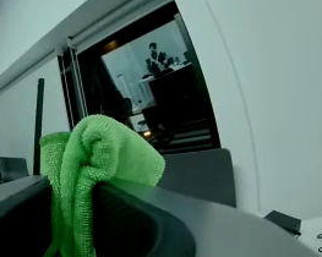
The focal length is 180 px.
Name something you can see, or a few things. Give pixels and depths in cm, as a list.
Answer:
- green cloth [94, 169]: 8.6 cm

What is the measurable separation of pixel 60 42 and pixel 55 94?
1.250ft

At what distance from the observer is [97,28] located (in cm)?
94.3

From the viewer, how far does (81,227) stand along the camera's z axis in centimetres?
9.3

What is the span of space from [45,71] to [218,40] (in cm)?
115.8

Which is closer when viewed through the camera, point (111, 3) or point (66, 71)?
point (111, 3)

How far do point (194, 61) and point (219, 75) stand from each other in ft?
1.17

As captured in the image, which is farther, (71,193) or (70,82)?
(70,82)

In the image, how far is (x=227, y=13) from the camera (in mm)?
567

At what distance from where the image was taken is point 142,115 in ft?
3.94

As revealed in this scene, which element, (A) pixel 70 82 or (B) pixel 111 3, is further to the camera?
(A) pixel 70 82

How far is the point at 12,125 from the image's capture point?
4.560 ft

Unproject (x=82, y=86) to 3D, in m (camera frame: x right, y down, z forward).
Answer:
(-0.495, -0.269, 1.111)

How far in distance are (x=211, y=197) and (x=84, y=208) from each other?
57.5cm

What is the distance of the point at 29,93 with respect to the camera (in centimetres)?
122.9

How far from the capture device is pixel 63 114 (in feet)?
3.61

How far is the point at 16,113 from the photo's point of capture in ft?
4.39

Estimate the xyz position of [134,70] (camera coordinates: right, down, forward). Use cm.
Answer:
(-15.8, -37.1, 116.8)
